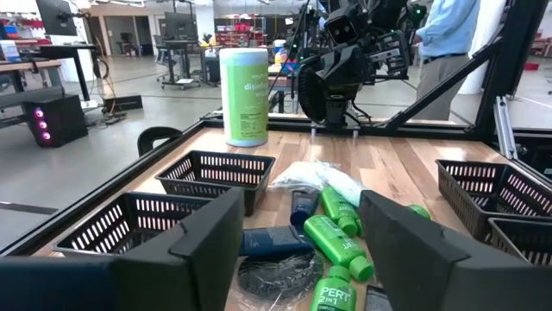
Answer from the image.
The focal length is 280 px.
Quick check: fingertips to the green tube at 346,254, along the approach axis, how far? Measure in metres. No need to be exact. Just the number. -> 0.16
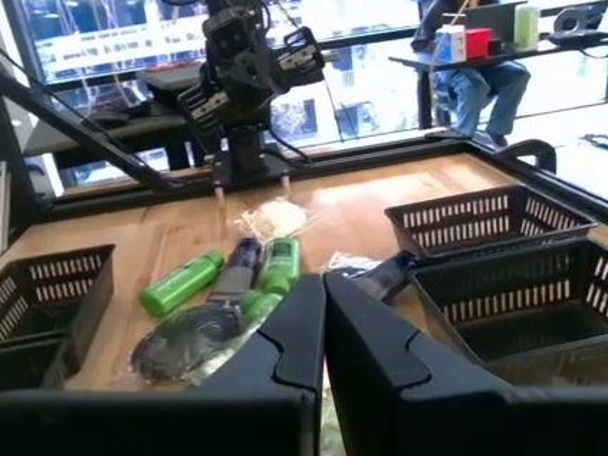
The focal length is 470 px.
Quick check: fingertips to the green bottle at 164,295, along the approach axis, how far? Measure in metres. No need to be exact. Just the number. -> 0.29
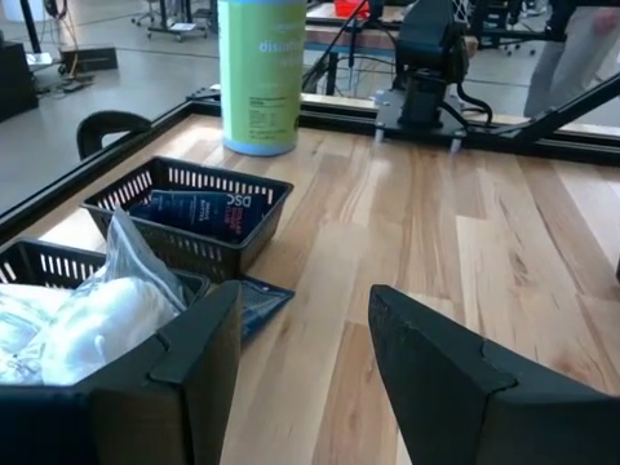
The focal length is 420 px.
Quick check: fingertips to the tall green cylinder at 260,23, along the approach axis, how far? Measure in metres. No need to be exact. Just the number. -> 0.43
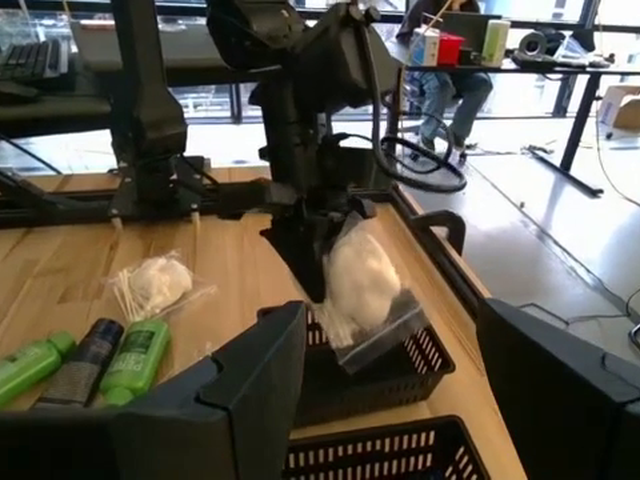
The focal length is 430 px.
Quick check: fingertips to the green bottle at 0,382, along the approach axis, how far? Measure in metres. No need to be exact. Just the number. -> 0.20
